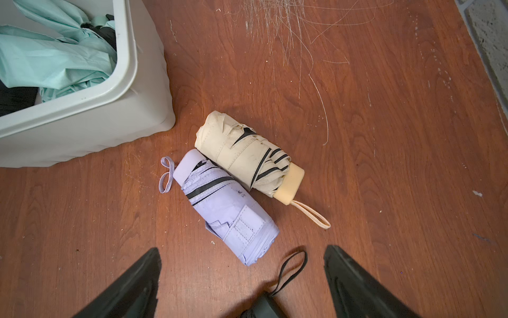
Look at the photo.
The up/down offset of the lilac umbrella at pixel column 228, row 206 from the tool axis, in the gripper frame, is 6 cm down.
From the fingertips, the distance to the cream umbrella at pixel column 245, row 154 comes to 15 cm.
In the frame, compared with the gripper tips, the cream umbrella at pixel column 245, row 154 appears higher.
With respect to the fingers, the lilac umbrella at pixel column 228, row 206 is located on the left.
